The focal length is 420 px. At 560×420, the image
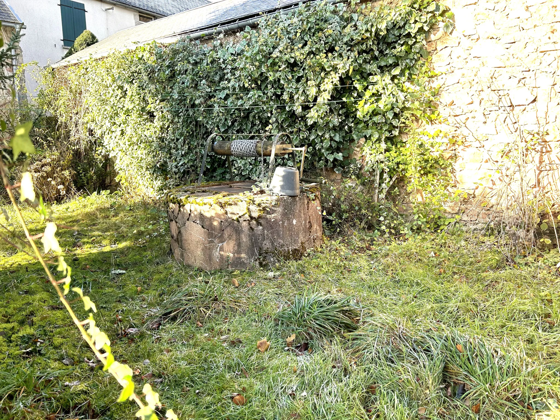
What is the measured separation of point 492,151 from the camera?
15.8ft

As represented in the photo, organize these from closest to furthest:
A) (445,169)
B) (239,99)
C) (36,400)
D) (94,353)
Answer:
(36,400) < (94,353) < (445,169) < (239,99)

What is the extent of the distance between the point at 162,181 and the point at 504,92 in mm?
5197

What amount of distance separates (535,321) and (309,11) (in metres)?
4.45

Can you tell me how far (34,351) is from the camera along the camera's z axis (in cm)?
291

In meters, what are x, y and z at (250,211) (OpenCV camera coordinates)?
(-0.29, 0.02, 4.25)

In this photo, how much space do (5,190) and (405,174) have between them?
23.6 feet

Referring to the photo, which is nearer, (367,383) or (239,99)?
(367,383)

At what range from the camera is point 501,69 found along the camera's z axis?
15.3 ft

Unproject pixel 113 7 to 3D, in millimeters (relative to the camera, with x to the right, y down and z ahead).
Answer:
(-6022, -7326, 15219)

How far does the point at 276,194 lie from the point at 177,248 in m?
1.28

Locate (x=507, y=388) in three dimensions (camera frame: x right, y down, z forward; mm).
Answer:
(1240, 974, 2295)

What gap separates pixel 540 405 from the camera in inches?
87.0

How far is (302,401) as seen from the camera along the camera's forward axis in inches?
92.4

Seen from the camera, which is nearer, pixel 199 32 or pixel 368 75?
pixel 368 75

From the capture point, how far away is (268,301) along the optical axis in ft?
11.6

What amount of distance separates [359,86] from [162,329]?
3729 millimetres

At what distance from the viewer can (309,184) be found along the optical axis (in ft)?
16.2

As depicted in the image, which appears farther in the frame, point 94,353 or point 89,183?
point 89,183

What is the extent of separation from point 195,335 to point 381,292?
61.6 inches

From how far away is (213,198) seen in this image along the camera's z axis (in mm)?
4293

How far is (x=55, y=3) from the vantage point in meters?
13.9

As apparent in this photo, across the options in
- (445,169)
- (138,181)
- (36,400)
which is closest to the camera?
(36,400)
